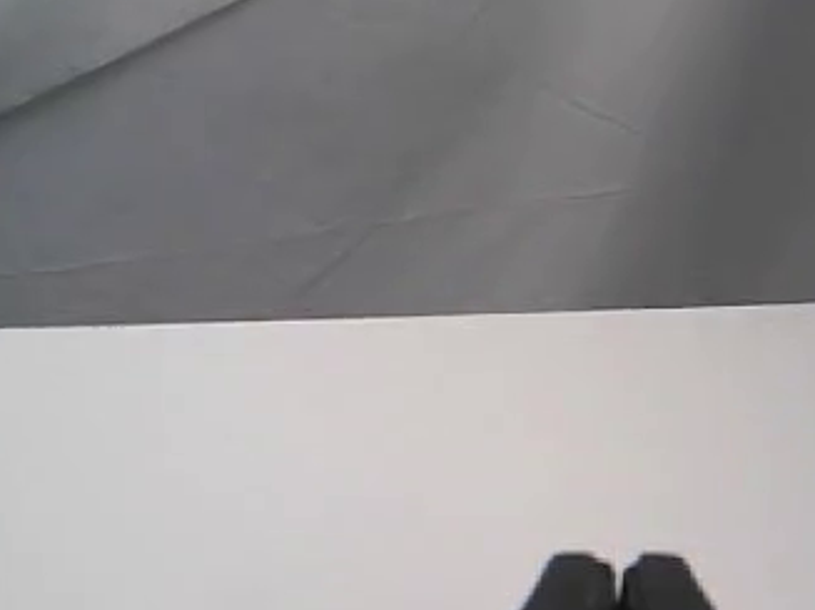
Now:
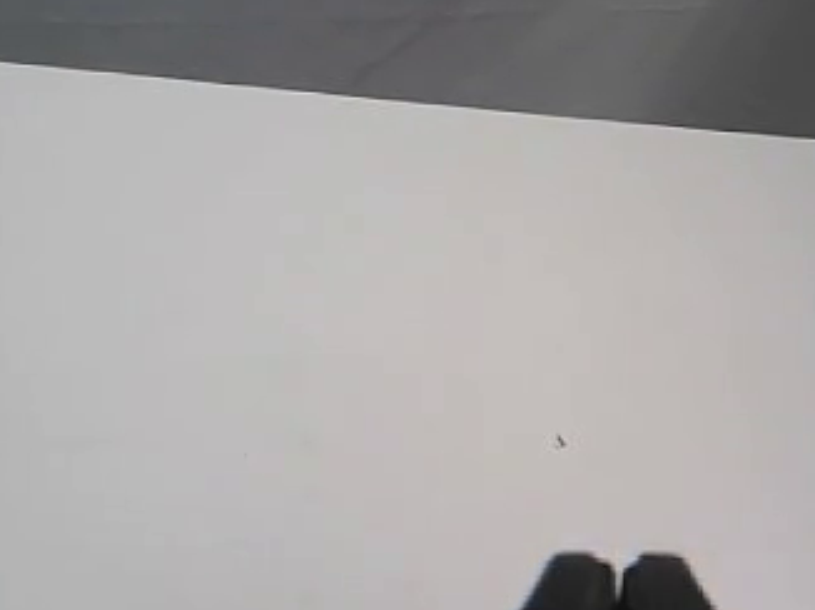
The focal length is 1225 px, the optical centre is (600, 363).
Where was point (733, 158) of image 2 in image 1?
[662, 337]
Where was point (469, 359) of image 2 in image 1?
[420, 574]
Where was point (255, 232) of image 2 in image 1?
[202, 472]
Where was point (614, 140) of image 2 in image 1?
[546, 334]
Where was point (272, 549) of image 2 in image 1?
out of view
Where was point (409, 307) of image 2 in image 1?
[358, 528]
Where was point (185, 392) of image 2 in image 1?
out of view
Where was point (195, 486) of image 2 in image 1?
out of view
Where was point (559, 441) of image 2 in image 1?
out of view
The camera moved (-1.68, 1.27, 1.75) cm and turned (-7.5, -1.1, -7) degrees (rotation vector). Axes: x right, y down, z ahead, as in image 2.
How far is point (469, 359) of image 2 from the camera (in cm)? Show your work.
Same point in image 1: (420, 574)
Lens distortion: small
Without the rotation = (420, 574) rotated by (7.5, 1.1, 7) degrees = (432, 390)
Disparity in x = 432 - 469 = -37 px
Pixels from centre = 432 - 600 = -168 px
Depth = (focal length * move right - pixels from centre * move ahead) / disparity = (1225 * (-1.68) - (-168) * 1.75) / (-37) = (-2058 - (-294)) / (-37) = -1764 / (-37) = 47.7 cm
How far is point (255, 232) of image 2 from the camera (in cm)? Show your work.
Same point in image 1: (202, 472)
Lens distortion: small
Without the rotation = (202, 472) rotated by (7.5, 1.1, 7) degrees = (228, 264)
Disparity in y = 264 - 232 = 32 px
Pixels from centre = 264 - 363 = -99 px
Depth = (focal length * move down - pixels from centre * move ahead) / disparity = (1225 * 1.27 - (-99) * 1.75) / 32 = (1555.75 - (-173.25)) / 32 = 1729 / 32 = 54.0 cm
